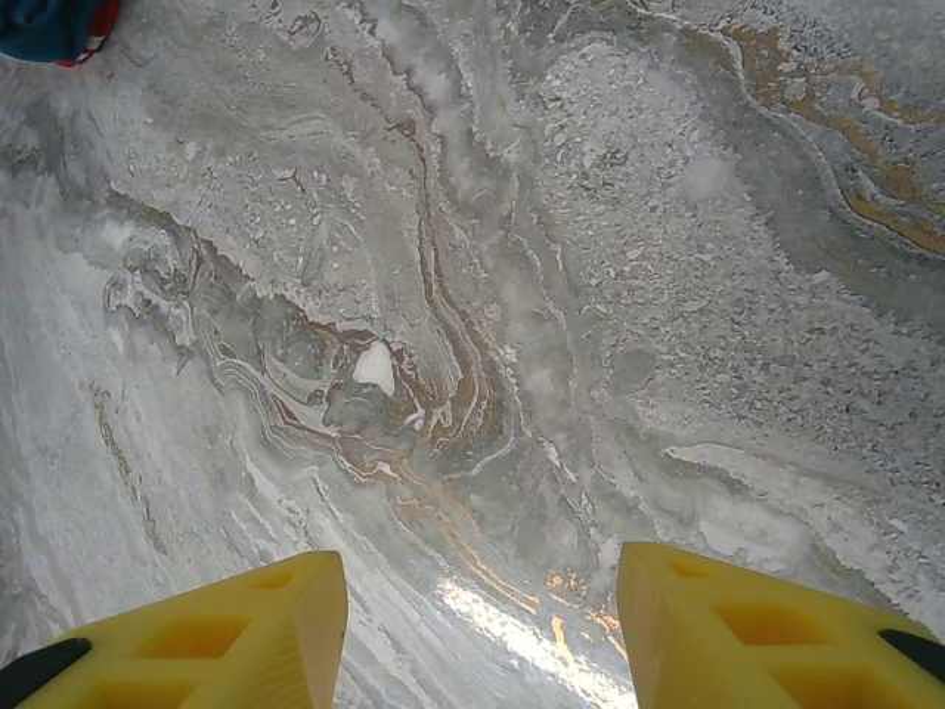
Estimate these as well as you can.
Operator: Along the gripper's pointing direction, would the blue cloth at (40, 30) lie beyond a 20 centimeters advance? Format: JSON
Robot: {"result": true}
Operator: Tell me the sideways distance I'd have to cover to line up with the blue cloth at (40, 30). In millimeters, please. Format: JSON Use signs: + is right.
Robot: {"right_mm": -267}
